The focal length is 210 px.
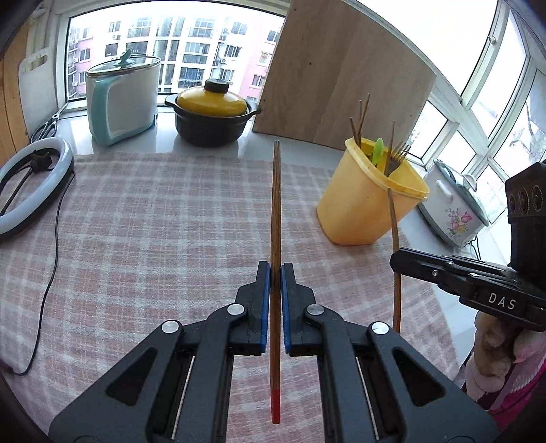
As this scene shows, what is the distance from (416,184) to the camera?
287 mm

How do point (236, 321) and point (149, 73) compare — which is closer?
point (236, 321)

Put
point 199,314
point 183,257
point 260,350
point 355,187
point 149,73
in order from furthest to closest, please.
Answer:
point 149,73, point 355,187, point 183,257, point 199,314, point 260,350

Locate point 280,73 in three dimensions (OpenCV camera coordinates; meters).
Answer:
(0.015, -0.321, 0.400)

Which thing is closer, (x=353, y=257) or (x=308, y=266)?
(x=308, y=266)

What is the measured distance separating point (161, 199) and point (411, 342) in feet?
1.445

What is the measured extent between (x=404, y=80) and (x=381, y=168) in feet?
1.338

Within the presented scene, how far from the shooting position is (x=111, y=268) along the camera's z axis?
185 mm

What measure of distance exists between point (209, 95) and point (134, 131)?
6.76 inches

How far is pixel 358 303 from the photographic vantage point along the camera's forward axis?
26.1cm

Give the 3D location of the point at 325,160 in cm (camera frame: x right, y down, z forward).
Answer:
(13.1, -13.8, 50.7)

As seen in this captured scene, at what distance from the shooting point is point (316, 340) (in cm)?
6.6

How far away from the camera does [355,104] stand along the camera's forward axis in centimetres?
49.2

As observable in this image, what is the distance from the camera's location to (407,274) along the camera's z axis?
0.432 ft

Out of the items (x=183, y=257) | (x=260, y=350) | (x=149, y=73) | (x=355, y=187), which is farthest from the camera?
(x=149, y=73)

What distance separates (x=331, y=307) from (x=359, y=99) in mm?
526

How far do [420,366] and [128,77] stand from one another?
45.9 cm

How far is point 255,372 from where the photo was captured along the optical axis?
0.553ft

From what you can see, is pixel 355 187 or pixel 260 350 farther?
pixel 355 187

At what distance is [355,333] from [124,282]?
0.230 metres

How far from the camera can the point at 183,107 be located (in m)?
0.324

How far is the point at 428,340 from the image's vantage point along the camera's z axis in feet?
0.786

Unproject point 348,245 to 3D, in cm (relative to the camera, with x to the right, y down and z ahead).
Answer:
(12.3, 5.0, 32.8)
